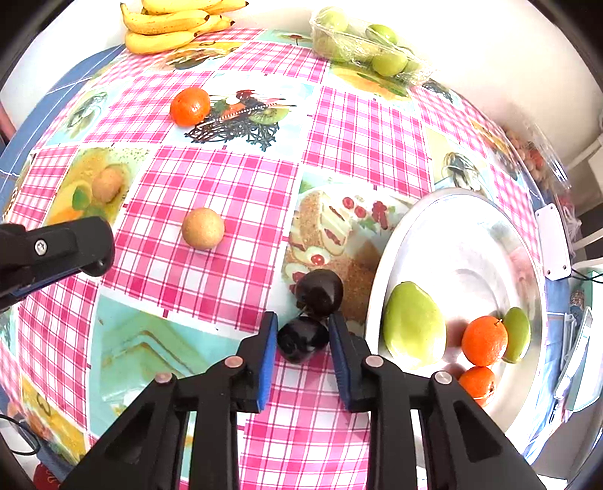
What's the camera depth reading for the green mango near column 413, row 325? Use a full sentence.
The distance between the lens and the green mango near column 413, row 325 is 11.4 cm.
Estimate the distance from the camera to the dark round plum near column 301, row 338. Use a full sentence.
As far as I can tell, the dark round plum near column 301, row 338 is 11.5 cm from the camera.
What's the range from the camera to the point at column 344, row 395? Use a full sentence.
The depth of the point at column 344, row 395 is 7.2 cm.
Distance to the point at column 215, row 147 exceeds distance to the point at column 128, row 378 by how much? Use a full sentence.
The depth of the point at column 215, row 147 exceeds that of the point at column 128, row 378 by 5.6 cm.
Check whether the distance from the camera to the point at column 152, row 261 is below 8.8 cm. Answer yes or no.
no
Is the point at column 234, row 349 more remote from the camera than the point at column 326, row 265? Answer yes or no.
no
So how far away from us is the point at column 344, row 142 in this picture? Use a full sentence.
The range from the camera to the point at column 344, row 142 is 18.3 cm.
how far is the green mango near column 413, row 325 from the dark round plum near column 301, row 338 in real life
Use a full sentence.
The dark round plum near column 301, row 338 and the green mango near column 413, row 325 are 6.2 cm apart.
